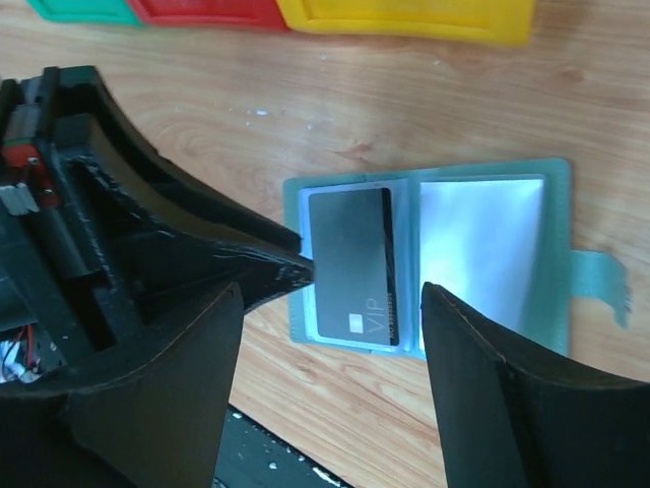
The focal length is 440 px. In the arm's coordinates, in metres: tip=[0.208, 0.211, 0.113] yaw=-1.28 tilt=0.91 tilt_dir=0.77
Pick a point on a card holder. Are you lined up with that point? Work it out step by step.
Card holder: at (479, 216)
Going straight down, the gripper lands at: (413, 259)
Offset right in the picture ≈ 0.033 m
Offset up in the picture ≈ 0.023 m
Picture right, in the arm's axes = (cos(yaw), sin(yaw)) = (cos(-1.28), sin(-1.28)) = (0.287, -0.958)
Picture up, in the arm's axes = (-sin(yaw), cos(yaw)) = (0.958, 0.287)
Move = offset right * picture right + offset up * picture up = 0.033 * (0.287, -0.958) + 0.023 * (0.958, 0.287) = (0.032, -0.025) m
Target = tip + move = (0.208, 0.211) + (0.032, -0.025) = (0.240, 0.186) m
Length of the move = sqrt(0.032^2 + (-0.025)^2) = 0.041 m
Lined up (within 0.02 m)? 0.041 >= 0.02, so no
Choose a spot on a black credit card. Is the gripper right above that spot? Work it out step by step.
Black credit card: at (348, 214)
Going straight down, the gripper lands at: (413, 259)
Offset right in the picture ≈ -0.038 m
Offset up in the picture ≈ 0.024 m
Picture right, in the arm's axes = (cos(yaw), sin(yaw)) = (cos(-1.28), sin(-1.28)) = (0.287, -0.958)
Picture up, in the arm's axes = (-sin(yaw), cos(yaw)) = (0.958, 0.287)
Move = offset right * picture right + offset up * picture up = -0.038 * (0.287, -0.958) + 0.024 * (0.958, 0.287) = (0.012, 0.043) m
Target = tip + move = (0.208, 0.211) + (0.012, 0.043) = (0.220, 0.254) m
Length of the move = sqrt(0.012^2 + 0.043^2) = 0.045 m
Lined up (within 0.02 m)? 0.045 >= 0.02, so no
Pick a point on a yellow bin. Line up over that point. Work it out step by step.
Yellow bin: at (489, 20)
Going straight down, the gripper lands at: (413, 259)
Offset right in the picture ≈ 0.041 m
Offset up in the picture ≈ 0.103 m
Picture right, in the arm's axes = (cos(yaw), sin(yaw)) = (cos(-1.28), sin(-1.28)) = (0.287, -0.958)
Picture up, in the arm's axes = (-sin(yaw), cos(yaw)) = (0.958, 0.287)
Move = offset right * picture right + offset up * picture up = 0.041 * (0.287, -0.958) + 0.103 * (0.958, 0.287) = (0.110, -0.010) m
Target = tip + move = (0.208, 0.211) + (0.110, -0.010) = (0.318, 0.201) m
Length of the move = sqrt(0.110^2 + (-0.010)^2) = 0.110 m
Lined up to begin with (within 0.02 m)? 0.110 >= 0.02, so no
